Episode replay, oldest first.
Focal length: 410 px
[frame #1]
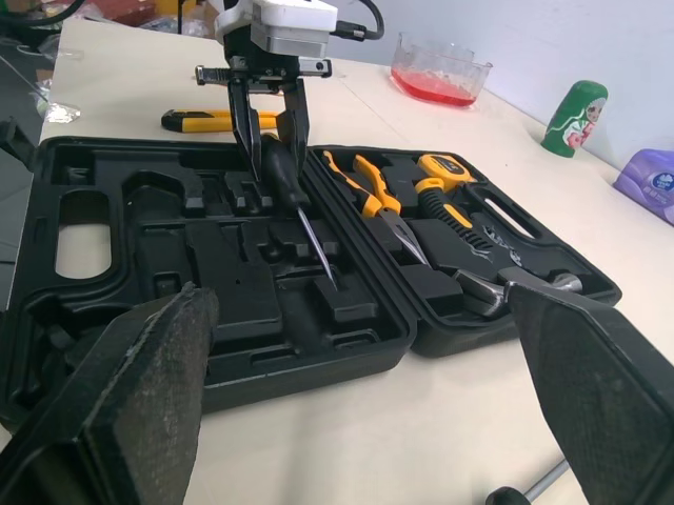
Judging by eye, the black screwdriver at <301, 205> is 309 millimetres from the camera.
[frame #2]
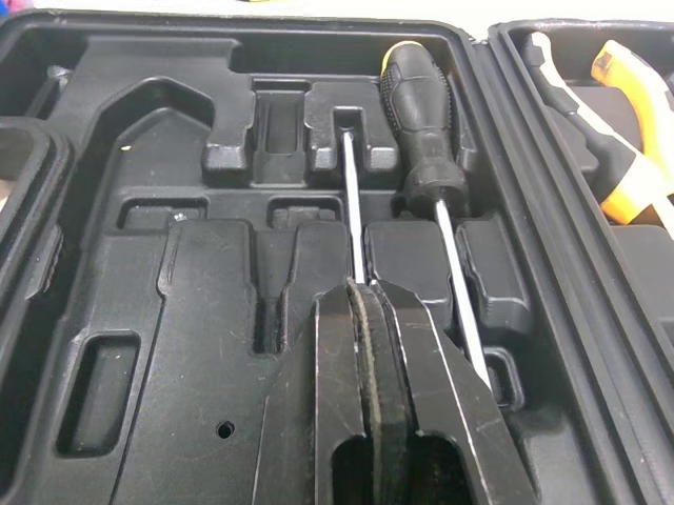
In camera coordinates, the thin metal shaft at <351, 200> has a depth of 133 millimetres.
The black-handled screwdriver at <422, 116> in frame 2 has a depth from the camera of 147 millimetres.
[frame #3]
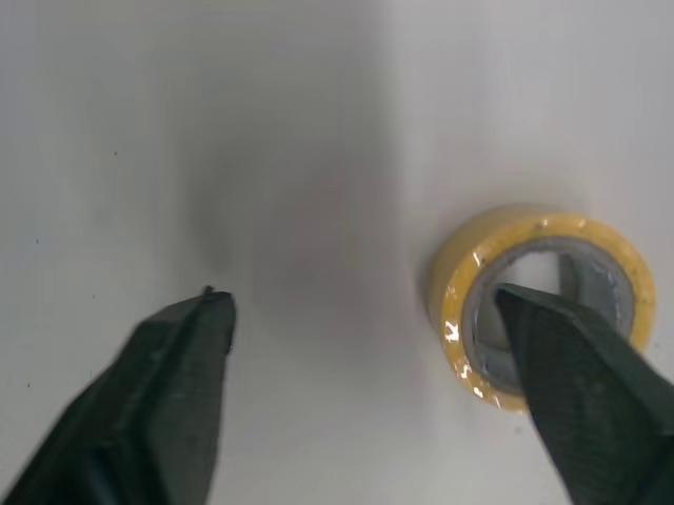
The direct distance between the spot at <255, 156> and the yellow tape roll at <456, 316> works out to 60 millimetres.
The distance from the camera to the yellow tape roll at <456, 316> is 95 millimetres.
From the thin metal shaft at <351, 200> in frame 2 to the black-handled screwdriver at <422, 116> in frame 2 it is 43 millimetres.
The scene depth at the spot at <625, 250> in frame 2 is 118 millimetres.
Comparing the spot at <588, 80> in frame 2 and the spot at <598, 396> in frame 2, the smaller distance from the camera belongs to the spot at <598, 396> in frame 2.
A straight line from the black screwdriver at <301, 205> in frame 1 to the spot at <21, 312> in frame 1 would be 182 millimetres long.
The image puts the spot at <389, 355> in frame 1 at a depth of 216 millimetres.
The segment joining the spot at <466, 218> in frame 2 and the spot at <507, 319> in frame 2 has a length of 37 millimetres.
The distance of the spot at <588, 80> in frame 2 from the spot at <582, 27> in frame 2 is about 23 millimetres.
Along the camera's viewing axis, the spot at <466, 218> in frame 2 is 134 millimetres out.
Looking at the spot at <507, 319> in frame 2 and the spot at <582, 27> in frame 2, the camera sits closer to the spot at <507, 319> in frame 2.
